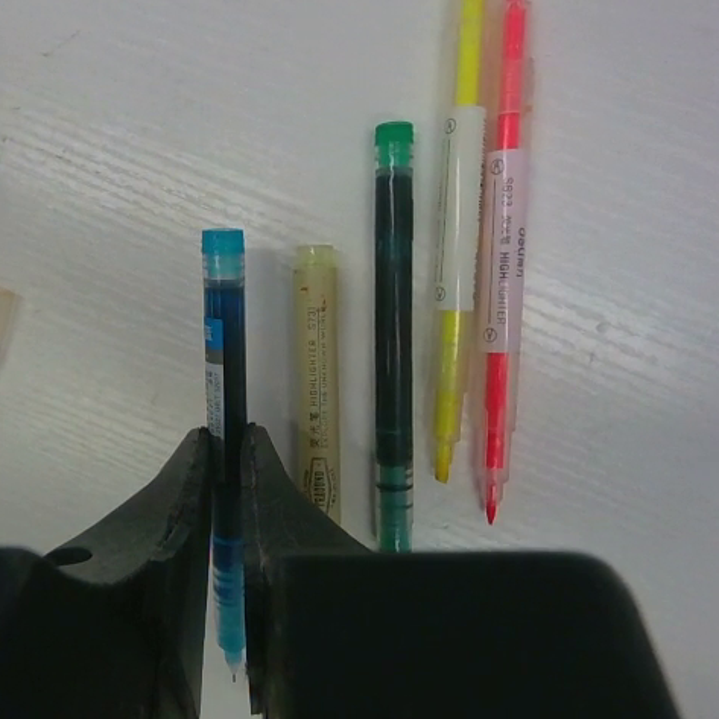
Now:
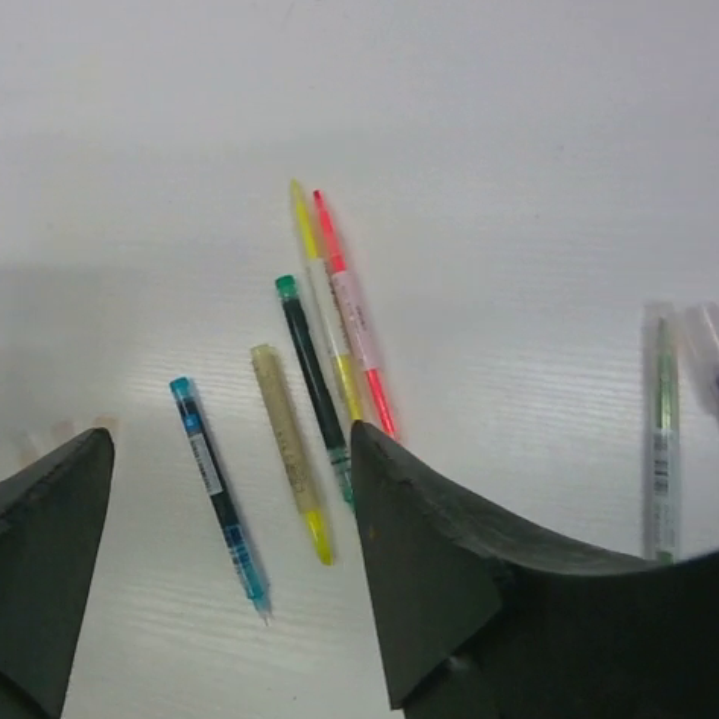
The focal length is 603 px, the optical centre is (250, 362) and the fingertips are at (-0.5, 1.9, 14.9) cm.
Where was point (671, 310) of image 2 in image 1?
out of view
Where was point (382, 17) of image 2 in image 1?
out of view
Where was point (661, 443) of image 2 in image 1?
out of view
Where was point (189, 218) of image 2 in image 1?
out of view
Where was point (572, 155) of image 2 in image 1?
out of view
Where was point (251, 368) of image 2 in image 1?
[287, 278]
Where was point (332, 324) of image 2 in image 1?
[462, 248]
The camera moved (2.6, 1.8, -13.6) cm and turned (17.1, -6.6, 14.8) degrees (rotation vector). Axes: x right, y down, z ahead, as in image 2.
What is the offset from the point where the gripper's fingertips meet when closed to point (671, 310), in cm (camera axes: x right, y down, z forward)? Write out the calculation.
Same point in image 1: out of view, so can't triangulate
Depth by eye ≈ 24.6 cm
Right of the camera ≈ 17.4 cm
Down from the camera ≈ -2.2 cm
Offset = (right, down, depth) − fingertips = (17.4, -2.2, 24.6) − (-0.5, 1.9, 14.9) = (17.9, -4.1, 9.7) cm
If I closed now, would that point be between the fingertips? no
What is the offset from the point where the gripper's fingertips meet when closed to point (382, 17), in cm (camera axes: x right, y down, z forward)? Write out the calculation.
Same point in image 1: out of view, so can't triangulate
Depth by eye ≈ 29.6 cm
Right of the camera ≈ 6.6 cm
Down from the camera ≈ -17.2 cm
Offset = (right, down, depth) − fingertips = (6.6, -17.2, 29.6) − (-0.5, 1.9, 14.9) = (7.1, -19.1, 14.7) cm
If I closed now, would that point be between the fingertips? no
